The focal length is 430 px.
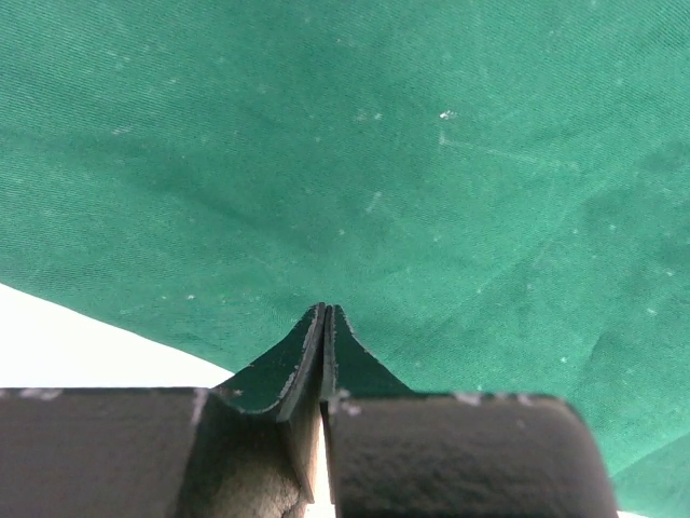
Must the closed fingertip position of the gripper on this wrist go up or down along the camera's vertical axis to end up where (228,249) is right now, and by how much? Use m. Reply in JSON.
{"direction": "up", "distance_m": 0.023}

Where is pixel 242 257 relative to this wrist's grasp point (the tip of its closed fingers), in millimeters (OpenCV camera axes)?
(-34, -20, 17)

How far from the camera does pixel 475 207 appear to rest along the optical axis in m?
0.17

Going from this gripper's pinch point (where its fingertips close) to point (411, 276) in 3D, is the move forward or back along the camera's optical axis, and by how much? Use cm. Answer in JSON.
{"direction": "forward", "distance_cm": 3.3}

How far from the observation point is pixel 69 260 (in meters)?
0.15

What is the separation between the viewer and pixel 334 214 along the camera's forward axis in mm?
161

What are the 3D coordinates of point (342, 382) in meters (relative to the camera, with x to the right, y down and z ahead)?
(0.000, 0.022, 0.080)

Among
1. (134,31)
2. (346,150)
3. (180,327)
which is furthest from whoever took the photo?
(180,327)

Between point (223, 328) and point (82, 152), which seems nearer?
point (82, 152)

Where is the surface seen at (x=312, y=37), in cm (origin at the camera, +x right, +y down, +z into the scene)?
(-0.9, -6.7, 12.4)

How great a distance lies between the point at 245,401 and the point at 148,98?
10.1cm

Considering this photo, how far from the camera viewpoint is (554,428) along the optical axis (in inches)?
1.24

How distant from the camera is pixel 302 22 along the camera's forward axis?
0.397 ft

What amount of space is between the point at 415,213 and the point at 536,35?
0.228 ft

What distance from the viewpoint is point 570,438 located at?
0.03 meters

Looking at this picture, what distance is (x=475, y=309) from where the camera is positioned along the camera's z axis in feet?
0.60

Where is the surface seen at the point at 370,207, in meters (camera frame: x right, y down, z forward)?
(0.010, -0.021, 0.161)

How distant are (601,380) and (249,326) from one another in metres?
0.15

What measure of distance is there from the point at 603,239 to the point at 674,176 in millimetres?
33

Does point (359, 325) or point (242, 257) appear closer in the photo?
point (242, 257)

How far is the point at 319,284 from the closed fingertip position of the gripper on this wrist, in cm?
3.5

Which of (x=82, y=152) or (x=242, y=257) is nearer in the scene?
(x=82, y=152)

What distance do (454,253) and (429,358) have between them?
51mm

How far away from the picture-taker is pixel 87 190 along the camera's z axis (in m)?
0.14

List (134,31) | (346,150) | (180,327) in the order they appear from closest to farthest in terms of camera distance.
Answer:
(134,31), (346,150), (180,327)

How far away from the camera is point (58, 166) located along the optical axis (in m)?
0.13

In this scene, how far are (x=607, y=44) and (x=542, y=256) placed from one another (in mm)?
79
